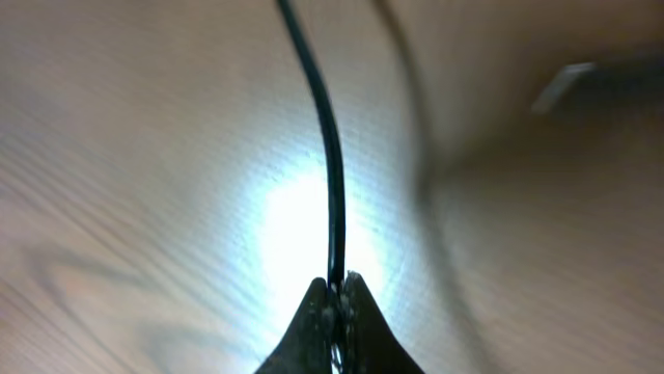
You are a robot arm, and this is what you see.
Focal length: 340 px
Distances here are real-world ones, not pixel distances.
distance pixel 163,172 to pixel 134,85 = 1.8 in.
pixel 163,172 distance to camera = 6.7 in.
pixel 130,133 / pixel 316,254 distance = 4.5 in.
